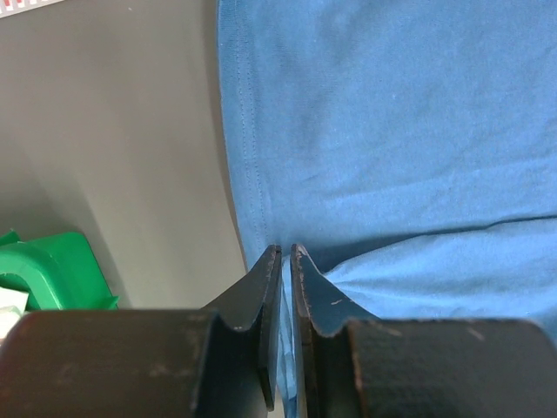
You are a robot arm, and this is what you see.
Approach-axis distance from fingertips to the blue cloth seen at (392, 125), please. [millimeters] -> 88 mm
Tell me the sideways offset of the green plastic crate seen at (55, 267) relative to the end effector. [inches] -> left 4.6 in
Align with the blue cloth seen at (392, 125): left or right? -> right
